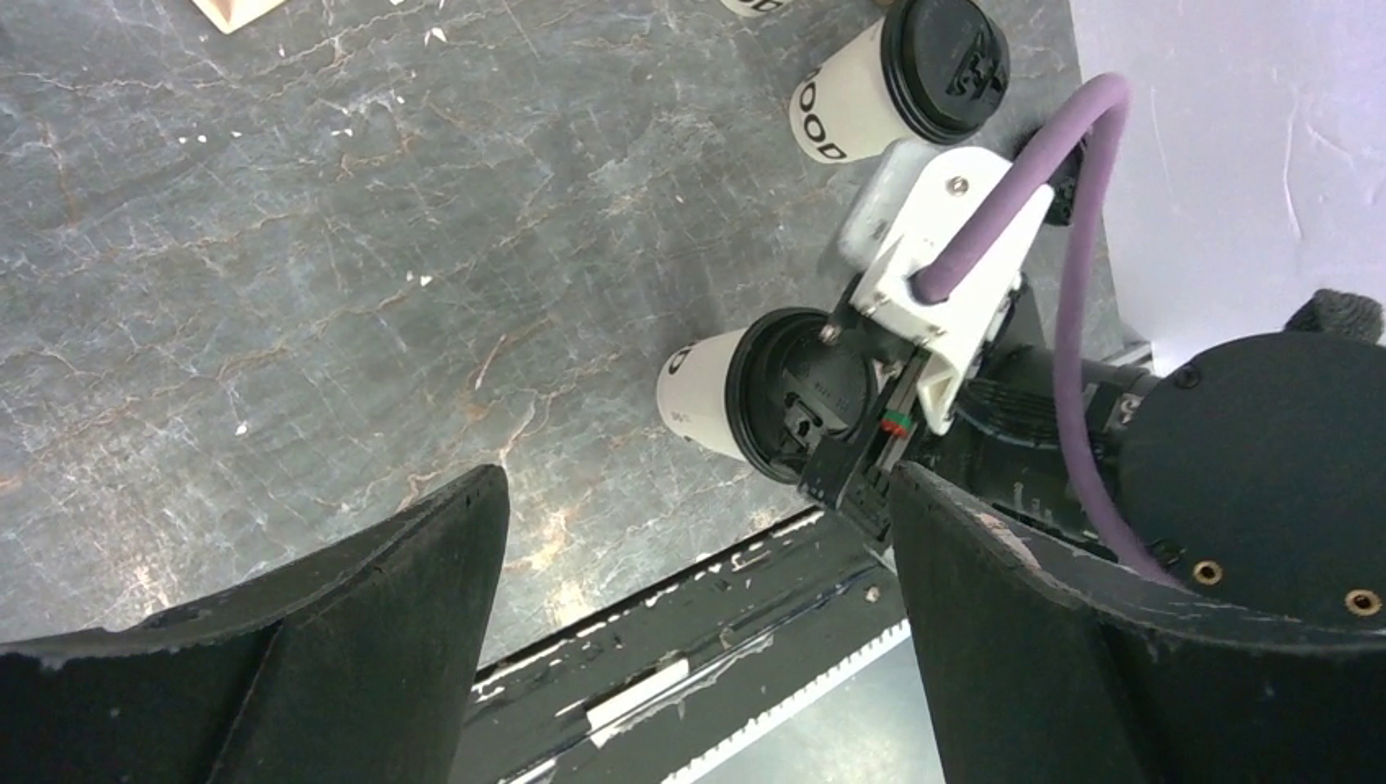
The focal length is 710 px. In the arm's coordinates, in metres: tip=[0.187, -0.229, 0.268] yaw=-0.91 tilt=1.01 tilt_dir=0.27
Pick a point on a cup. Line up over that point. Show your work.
Cup: pixel (916, 80)
Where the gripper would land: (445, 440)
Offset right in the picture ≈ 0.222 m
Offset up in the picture ≈ 0.194 m
Picture right, in the arm's axes = (cos(yaw), sin(yaw)) = (cos(-0.91), sin(-0.91)) = (0.614, -0.790)
Picture up, in the arm's axes = (-sin(yaw), cos(yaw)) = (0.790, 0.614)
Move = offset right × picture right + offset up × picture up = 0.222 × (0.614, -0.790) + 0.194 × (0.790, 0.614) = (0.290, -0.056) m
New position = tip + move = (0.187, -0.229) + (0.290, -0.056) = (0.477, -0.285) m
Distance to move = √(0.290² + (-0.056)²) = 0.295 m
Lined up before moving (within 0.02 m)? 0.295 ≥ 0.02, so no
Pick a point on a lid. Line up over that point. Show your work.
Lid: pixel (950, 48)
Where the gripper would land: (445, 440)
Offset right in the picture ≈ 0.246 m
Offset up in the picture ≈ 0.217 m
Picture right, in the arm's axes = (cos(yaw), sin(yaw)) = (cos(-0.91), sin(-0.91)) = (0.614, -0.790)
Picture up, in the arm's axes = (-sin(yaw), cos(yaw)) = (0.790, 0.614)
Move = offset right × picture right + offset up × picture up = 0.246 × (0.614, -0.790) + 0.217 × (0.790, 0.614) = (0.322, -0.061) m
New position = tip + move = (0.187, -0.229) + (0.322, -0.061) = (0.509, -0.290) m
Distance to move = √(0.322² + (-0.061)²) = 0.328 m
Lined up before moving (within 0.02 m)? 0.328 ≥ 0.02, so no
